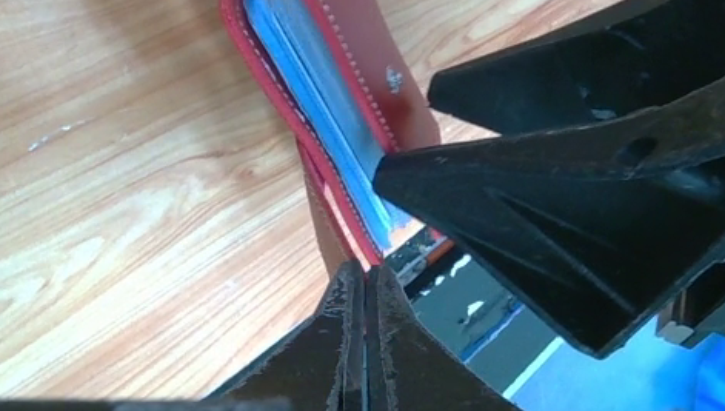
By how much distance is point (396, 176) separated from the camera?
0.595 feet

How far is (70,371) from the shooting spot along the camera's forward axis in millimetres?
212

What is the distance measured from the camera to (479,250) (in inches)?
7.22

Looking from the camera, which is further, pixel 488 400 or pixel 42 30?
pixel 42 30

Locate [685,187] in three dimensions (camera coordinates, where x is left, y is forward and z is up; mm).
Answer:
(-66, 134, 4)

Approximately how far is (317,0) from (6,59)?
0.08 m

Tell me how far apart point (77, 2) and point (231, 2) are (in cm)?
5.0

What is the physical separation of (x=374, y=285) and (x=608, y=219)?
0.07 m

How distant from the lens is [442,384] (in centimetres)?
8.1

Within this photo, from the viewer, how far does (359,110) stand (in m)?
0.18

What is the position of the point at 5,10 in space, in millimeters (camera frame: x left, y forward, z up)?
(90, 166, 49)

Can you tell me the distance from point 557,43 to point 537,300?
0.07m

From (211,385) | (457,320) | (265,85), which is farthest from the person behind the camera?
(457,320)

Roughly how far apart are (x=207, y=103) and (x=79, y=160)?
4.3cm

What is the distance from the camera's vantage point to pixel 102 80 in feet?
0.62

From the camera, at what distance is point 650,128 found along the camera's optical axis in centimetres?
13.7

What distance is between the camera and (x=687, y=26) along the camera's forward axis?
17.3 centimetres

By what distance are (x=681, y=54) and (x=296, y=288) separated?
16.1 centimetres

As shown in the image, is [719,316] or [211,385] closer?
[719,316]

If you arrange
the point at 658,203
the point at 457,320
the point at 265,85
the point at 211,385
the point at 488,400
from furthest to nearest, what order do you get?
1. the point at 457,320
2. the point at 211,385
3. the point at 265,85
4. the point at 658,203
5. the point at 488,400

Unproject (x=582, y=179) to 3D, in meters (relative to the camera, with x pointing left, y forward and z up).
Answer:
(-0.048, 0.144, 0.006)

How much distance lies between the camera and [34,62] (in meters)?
0.17

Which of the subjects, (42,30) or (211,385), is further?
(211,385)
